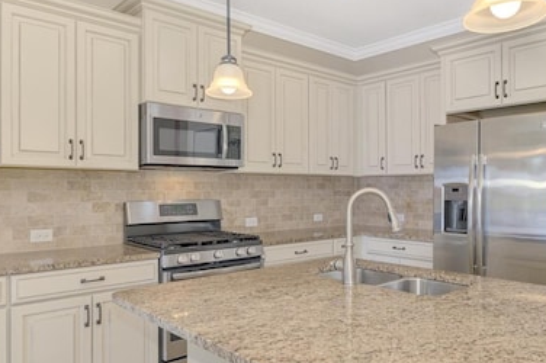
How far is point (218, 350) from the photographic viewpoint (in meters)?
1.24

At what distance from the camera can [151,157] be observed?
3.18 m

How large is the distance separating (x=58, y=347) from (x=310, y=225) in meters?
2.54

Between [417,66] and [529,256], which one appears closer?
[529,256]

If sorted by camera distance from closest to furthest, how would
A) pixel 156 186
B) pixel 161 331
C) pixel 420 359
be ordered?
1. pixel 420 359
2. pixel 161 331
3. pixel 156 186

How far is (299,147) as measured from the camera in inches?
166

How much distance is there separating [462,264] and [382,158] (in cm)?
155

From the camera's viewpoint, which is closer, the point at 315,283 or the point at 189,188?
the point at 315,283

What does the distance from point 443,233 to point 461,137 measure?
0.68 meters

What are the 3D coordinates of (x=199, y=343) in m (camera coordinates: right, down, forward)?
(-0.19, 0.44, 1.31)

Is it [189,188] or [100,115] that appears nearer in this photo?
[100,115]

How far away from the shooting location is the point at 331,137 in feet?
14.6

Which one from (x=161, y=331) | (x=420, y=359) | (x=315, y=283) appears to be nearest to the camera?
(x=420, y=359)

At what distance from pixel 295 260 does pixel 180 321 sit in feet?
7.92

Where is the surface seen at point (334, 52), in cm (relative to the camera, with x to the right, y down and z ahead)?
(55, -113, 418)

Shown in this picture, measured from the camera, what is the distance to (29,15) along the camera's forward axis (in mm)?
2853

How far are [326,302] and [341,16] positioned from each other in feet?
8.23

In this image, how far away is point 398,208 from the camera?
4.59 metres

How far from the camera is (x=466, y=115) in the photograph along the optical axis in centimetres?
371

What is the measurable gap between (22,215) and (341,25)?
2.56 m

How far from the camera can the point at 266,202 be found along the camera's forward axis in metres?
4.37

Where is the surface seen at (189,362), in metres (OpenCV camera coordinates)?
(-0.34, 0.74, 1.98)

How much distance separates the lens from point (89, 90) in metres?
3.05
